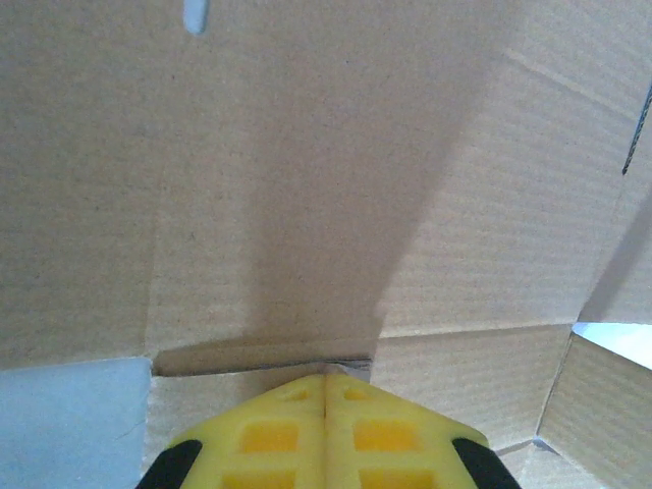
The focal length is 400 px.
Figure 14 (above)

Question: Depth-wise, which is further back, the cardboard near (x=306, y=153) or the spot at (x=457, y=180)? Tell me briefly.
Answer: My answer is the spot at (x=457, y=180).

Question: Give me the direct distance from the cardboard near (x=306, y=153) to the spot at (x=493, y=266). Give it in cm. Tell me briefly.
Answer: roughly 6.6 cm

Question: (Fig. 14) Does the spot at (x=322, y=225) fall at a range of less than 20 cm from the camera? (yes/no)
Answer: Yes

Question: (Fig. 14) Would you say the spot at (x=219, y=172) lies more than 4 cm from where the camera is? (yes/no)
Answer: Yes

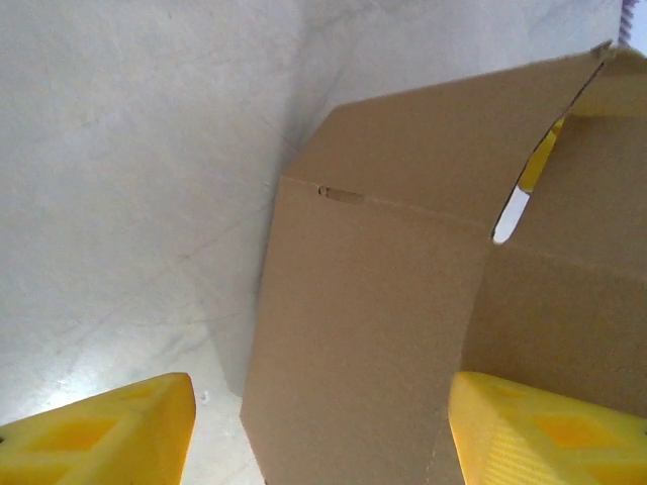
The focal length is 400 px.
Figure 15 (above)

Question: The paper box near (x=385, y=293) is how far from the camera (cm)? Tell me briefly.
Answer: It's about 12.4 cm away.

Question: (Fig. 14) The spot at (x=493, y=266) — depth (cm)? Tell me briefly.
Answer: I'd say 11.2 cm.

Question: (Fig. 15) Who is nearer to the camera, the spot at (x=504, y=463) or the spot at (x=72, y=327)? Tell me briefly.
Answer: The spot at (x=504, y=463).

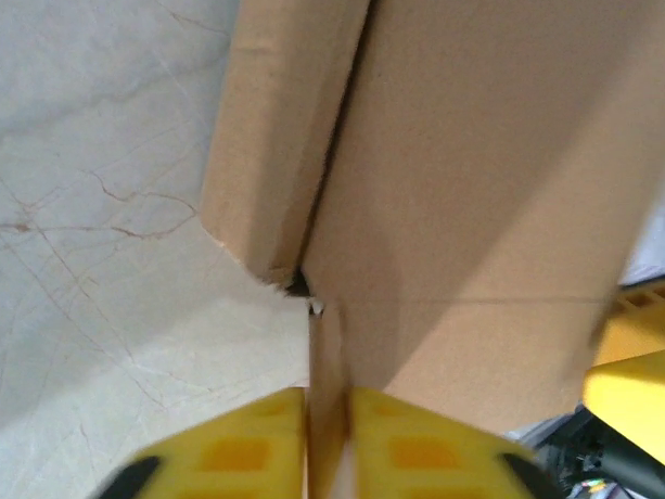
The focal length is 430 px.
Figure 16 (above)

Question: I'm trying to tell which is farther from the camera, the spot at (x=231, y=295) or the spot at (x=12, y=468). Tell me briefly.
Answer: It's the spot at (x=231, y=295).

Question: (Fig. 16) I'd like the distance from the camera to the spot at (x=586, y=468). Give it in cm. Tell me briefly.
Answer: 38.2 cm, roughly.

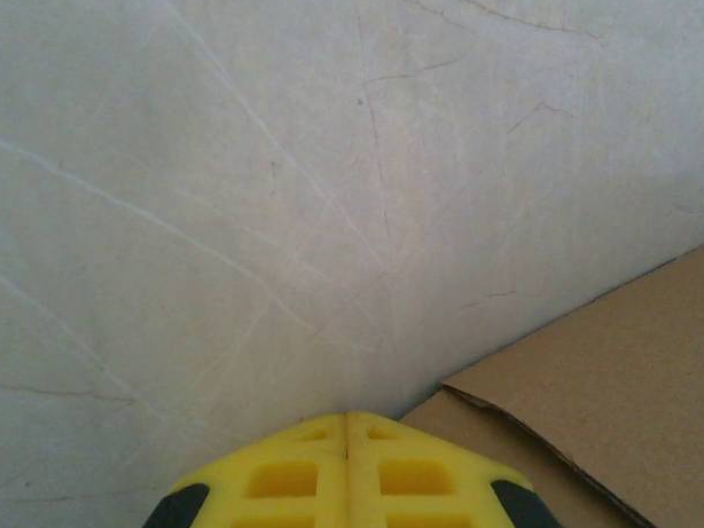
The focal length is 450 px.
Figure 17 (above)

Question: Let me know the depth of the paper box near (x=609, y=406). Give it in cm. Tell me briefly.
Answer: It's about 8.4 cm away.

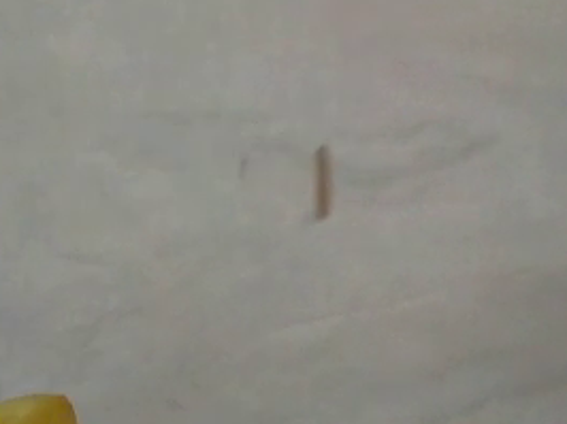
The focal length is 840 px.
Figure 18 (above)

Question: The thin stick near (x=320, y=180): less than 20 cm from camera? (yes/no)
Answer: No

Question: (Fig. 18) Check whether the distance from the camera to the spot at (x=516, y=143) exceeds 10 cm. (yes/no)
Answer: Yes

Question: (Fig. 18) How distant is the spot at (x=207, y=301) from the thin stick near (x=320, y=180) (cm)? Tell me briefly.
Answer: My estimate is 7.0 cm.

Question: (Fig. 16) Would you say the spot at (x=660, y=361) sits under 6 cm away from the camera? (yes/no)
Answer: No

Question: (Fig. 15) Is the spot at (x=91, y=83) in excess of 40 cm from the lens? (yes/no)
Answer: No

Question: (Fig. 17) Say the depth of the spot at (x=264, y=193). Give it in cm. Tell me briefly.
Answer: I'd say 6.8 cm.

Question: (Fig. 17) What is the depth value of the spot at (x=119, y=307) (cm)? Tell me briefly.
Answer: The depth is 6.3 cm.

